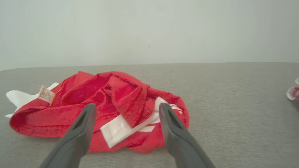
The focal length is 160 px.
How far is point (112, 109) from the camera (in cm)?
21.8
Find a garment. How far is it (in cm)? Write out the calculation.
Pixel: (106, 104)
Edges: (97, 152), (98, 73)
Span in pixels = √((98 − 97)² + (152 − 73)²) = 79 px
Real span ≈ 11.7 cm
Depth = focal length × real span ÷ span in pixels = 160 × 11.7 ÷ 79 = 23.7 cm
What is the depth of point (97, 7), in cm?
52.9
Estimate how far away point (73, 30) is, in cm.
59.0
